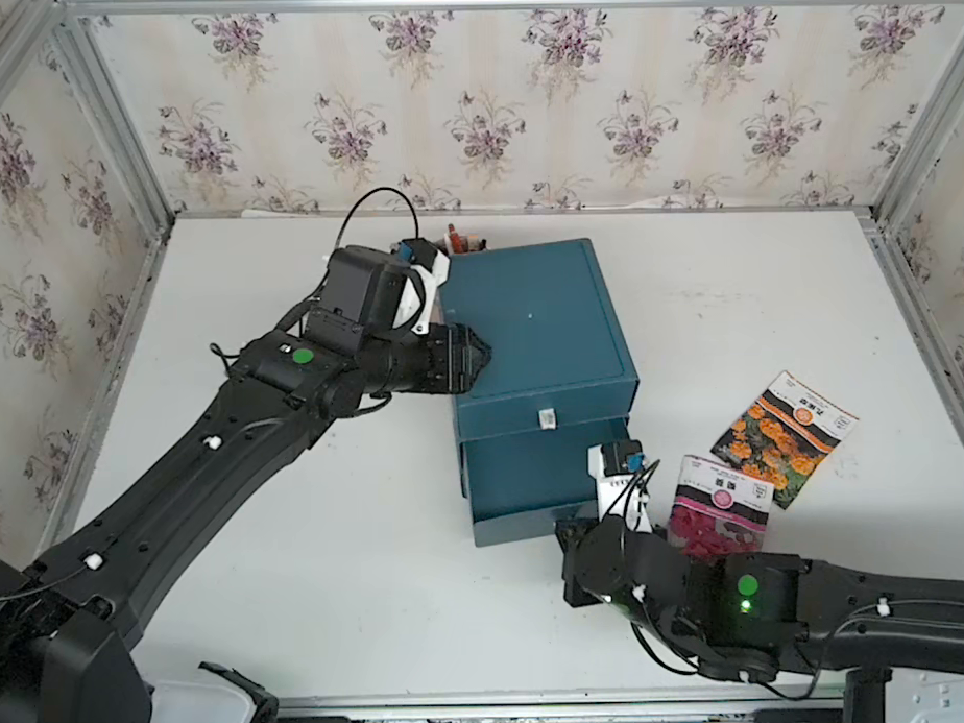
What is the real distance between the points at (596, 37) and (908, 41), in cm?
42.9
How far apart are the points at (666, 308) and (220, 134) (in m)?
0.71
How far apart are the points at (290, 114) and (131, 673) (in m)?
0.85
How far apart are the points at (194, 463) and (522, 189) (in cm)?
83.0
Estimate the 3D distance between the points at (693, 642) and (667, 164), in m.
0.80
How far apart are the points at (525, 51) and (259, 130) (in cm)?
41.1
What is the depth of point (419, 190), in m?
1.24
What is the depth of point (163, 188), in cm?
121.0
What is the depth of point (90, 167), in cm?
106.8
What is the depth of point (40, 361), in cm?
95.5
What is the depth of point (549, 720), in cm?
77.7
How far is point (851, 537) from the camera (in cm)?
90.7
